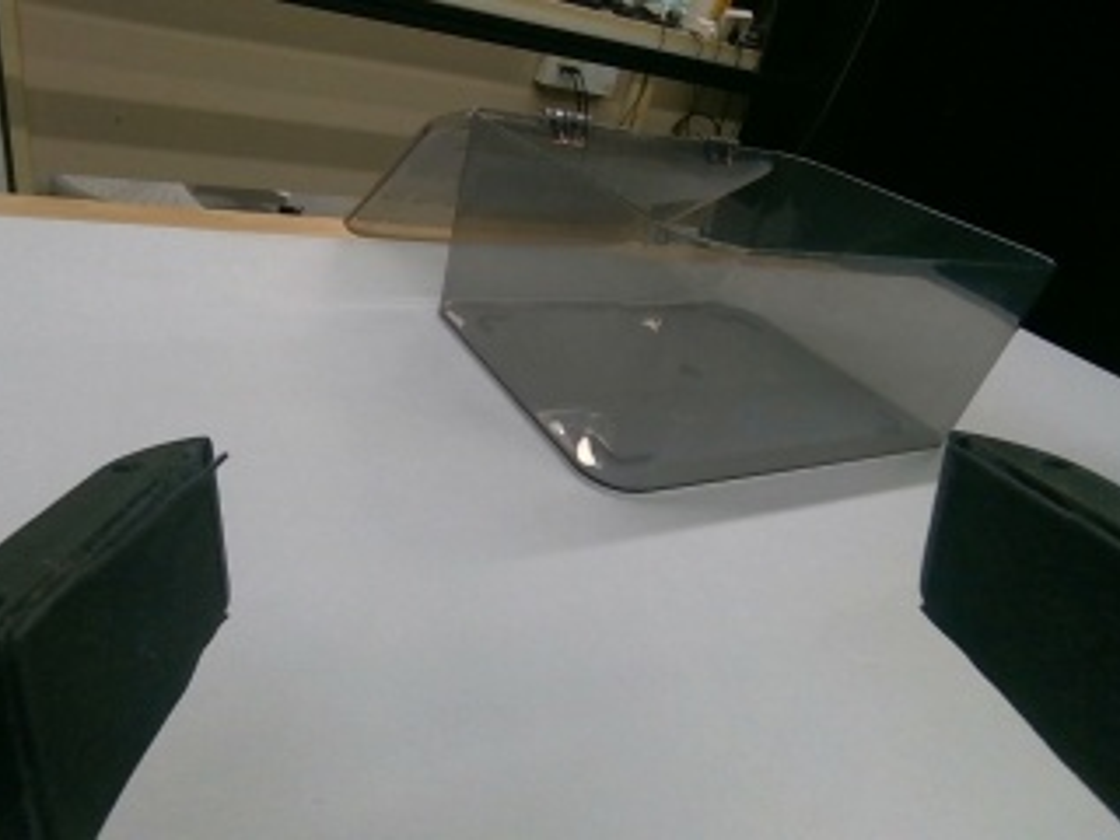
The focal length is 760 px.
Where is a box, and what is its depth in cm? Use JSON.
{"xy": [733, 334], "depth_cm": 25.6}
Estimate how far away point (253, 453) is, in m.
0.255
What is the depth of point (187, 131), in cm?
130.4
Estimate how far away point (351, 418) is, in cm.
28.6
